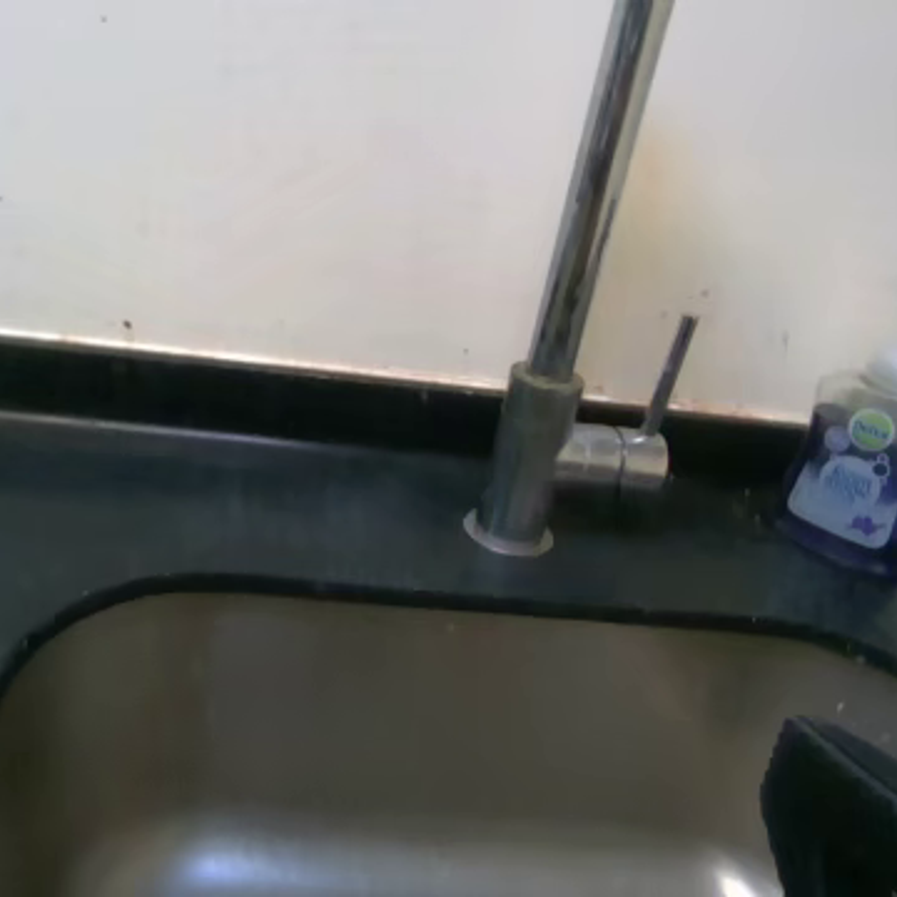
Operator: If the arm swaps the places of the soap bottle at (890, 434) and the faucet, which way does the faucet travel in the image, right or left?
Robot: right
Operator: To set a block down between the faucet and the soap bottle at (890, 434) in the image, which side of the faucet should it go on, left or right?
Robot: right
